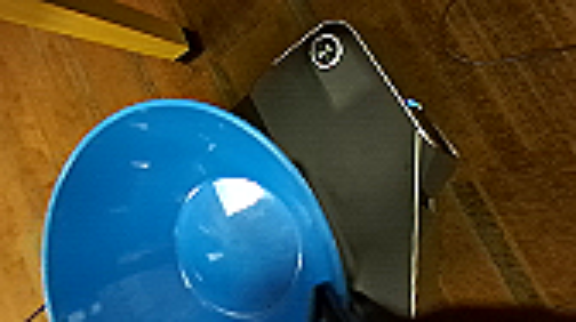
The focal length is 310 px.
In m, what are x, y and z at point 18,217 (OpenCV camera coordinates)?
(-1.399, 0.296, 1.610)

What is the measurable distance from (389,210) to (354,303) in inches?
15.98

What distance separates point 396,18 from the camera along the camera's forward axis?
0.73m

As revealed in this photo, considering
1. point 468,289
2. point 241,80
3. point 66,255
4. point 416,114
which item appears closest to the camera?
point 66,255

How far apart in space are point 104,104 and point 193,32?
515mm

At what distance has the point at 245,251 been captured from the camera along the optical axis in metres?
0.18

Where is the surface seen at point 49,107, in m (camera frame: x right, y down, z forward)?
(-1.061, -0.237, 1.380)

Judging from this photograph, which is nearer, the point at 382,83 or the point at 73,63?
the point at 382,83

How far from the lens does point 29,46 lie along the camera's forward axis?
4.565 ft

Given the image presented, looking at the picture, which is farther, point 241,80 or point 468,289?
point 241,80

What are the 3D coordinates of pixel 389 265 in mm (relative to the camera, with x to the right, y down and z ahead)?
(157, 162, 478)

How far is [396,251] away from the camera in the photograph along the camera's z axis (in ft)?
1.55

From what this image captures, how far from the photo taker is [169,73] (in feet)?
3.45

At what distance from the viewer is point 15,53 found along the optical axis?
145.0cm

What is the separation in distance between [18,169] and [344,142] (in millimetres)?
1779

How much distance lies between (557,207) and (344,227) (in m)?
0.49

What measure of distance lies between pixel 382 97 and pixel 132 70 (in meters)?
0.99

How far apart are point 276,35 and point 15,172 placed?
158.0cm

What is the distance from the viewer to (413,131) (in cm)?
46.0

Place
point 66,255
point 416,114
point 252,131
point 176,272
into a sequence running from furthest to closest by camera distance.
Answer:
point 416,114 > point 176,272 > point 66,255 > point 252,131

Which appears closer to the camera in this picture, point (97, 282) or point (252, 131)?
point (252, 131)

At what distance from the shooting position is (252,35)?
899 mm

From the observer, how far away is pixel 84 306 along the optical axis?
0.16 metres
